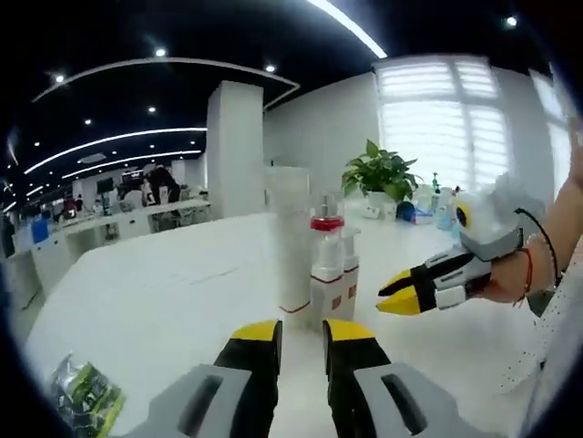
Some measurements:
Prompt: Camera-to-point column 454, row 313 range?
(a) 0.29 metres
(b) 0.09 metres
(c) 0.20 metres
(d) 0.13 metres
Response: (c)

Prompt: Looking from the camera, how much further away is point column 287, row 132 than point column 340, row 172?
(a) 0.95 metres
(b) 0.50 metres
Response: (b)

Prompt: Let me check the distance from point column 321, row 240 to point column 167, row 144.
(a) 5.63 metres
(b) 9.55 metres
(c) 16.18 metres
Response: (a)

